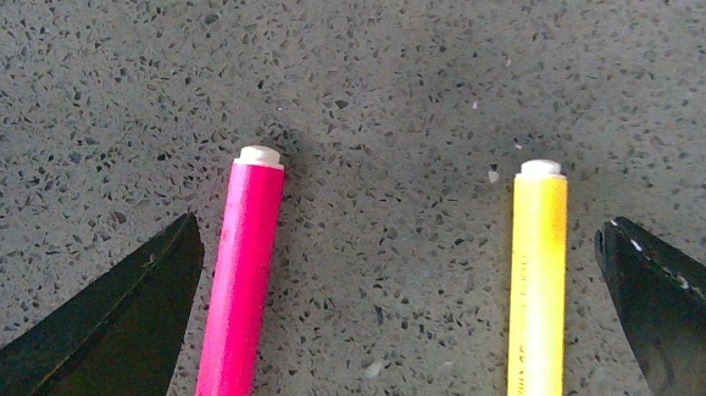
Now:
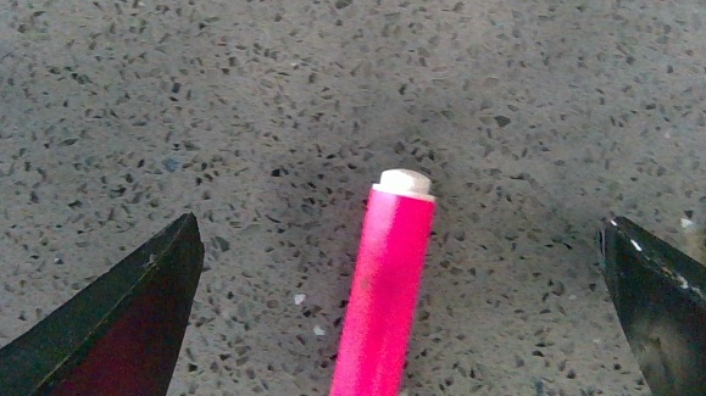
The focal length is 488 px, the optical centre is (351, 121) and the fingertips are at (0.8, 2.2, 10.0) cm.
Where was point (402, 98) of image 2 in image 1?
[261, 91]
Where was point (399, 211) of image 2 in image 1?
[254, 178]
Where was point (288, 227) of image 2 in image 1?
[173, 200]
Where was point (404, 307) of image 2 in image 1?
[261, 258]
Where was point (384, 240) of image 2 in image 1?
[242, 203]
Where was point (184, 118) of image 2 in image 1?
[85, 119]
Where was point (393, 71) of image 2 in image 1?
[252, 70]
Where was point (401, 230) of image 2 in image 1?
[256, 194]
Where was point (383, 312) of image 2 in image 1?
[244, 263]
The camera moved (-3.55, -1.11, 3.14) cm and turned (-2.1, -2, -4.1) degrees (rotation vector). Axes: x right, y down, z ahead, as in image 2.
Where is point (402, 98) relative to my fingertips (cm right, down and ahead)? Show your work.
Match in image 1: (261, 91)
Lens distortion: small
Without the rotation = (261, 91) rotated by (2.1, 2, 4.1) degrees = (281, 67)
Disparity in x = 281 - 402 = -121 px
Pixels from centre = 281 - 351 = -70 px
Depth = (focal length × move right - pixels from centre × move ahead) / disparity = (488 × (-3.55) - (-70) × 3.14) / (-121) = (-1732.4 - (-219.8)) / (-121) = -1512.6 / (-121) = 12.5 cm
Right of the camera = (x - centre x) × depth / focal length = (402 - 351) × 12.5 / 488 = 1.3 cm
Down from the camera = (y - centre y) × depth / focal length = (98 - 121) × 12.5 / 488 = -0.6 cm
From the fingertips = (right, down, depth) - fingertips = (1.3, -0.6, 12.5) - (0.8, 2.2, 10.0) = (0.5, -2.8, 2.5) cm
Between the fingers? no
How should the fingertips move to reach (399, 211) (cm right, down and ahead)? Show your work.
Match in image 1: (254, 178)
Lens distortion: small
Without the rotation = (254, 178) rotated by (2.1, 2, 4.1) degrees = (269, 153)
Disparity in x = 269 - 399 = -130 px
Pixels from centre = 269 - 351 = -82 px
Depth = (focal length × move right - pixels from centre × move ahead) / disparity = (488 × (-3.55) - (-82) × 3.14) / (-130) = (-1732.4 - (-257.48)) / (-130) = -1474.92 / (-130) = 11.3 cm
Right of the camera = (x - centre x) × depth / focal length = (399 - 351) × 11.3 / 488 = 1.1 cm
Down from the camera = (y - centre y) × depth / focal length = (211 - 121) × 11.3 / 488 = 2.1 cm
From the fingertips = (right, down, depth) - fingertips = (1.1, 2.1, 11.3) - (0.8, 2.2, 10.0) = (0.3, -0.1, 1.3) cm
Between the fingers? maybe
